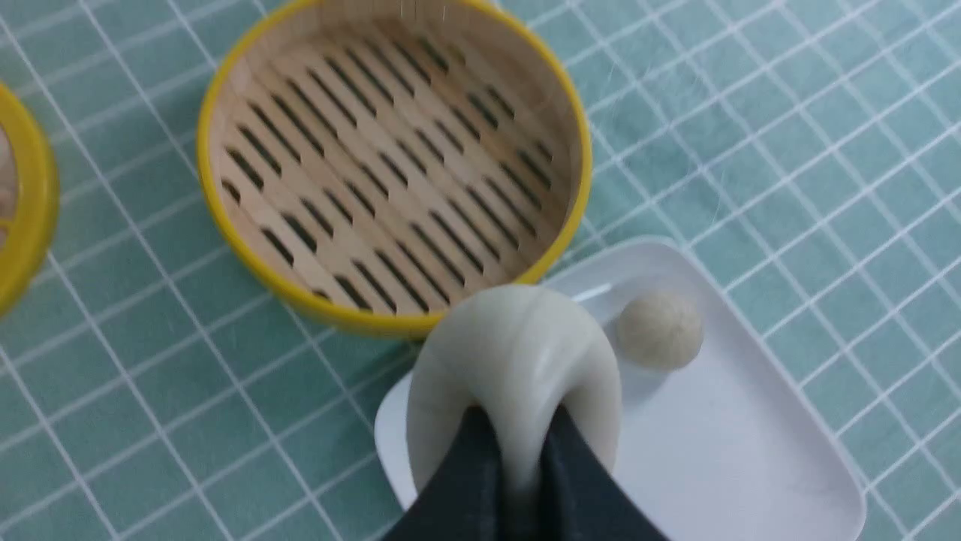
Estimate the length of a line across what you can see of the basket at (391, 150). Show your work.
True size ≈ 21.8 cm
Edges: (199, 168), (591, 168)
Apparent size = 591 - 199 = 392 px
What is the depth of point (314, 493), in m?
0.40
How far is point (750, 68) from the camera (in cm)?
50.7
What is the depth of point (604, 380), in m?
0.12
